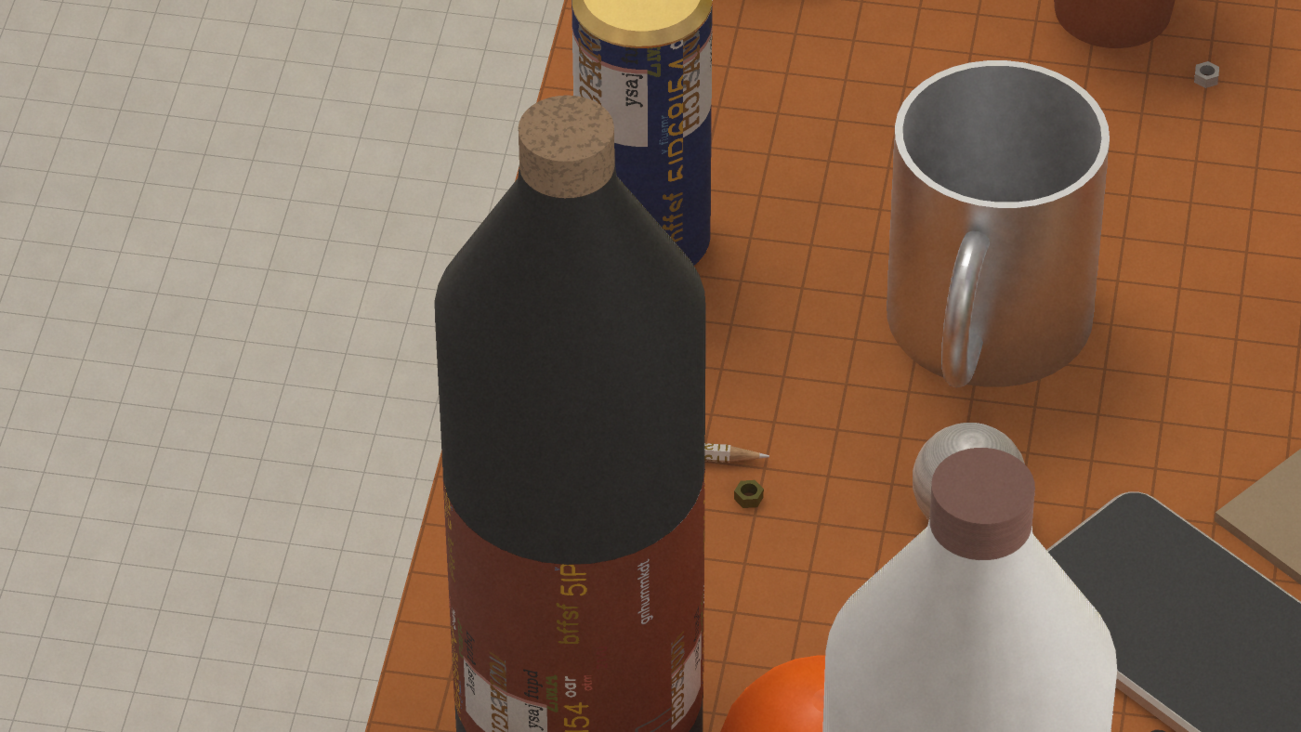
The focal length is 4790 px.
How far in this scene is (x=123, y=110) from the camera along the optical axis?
296.8 cm

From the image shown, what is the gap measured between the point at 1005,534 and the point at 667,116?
465 millimetres

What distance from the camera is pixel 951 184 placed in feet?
6.132

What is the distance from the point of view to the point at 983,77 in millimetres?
1832

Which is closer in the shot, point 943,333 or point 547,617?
point 547,617

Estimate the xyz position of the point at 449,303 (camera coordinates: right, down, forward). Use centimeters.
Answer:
(-6.5, -2.0, 153.9)

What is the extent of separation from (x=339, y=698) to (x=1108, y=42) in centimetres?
82.1

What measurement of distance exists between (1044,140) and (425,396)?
3.270 ft

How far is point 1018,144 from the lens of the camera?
185.6cm

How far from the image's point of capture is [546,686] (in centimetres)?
162.2

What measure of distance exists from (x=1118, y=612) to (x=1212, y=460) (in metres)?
0.094

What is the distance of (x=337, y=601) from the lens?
268.9 centimetres

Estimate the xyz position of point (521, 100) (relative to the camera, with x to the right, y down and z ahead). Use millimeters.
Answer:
(-80, -165, 2973)

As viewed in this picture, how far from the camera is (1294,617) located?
5.748 ft

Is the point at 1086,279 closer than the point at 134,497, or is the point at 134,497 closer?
the point at 1086,279

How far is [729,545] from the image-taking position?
178.8cm

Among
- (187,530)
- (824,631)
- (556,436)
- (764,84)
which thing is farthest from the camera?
(187,530)
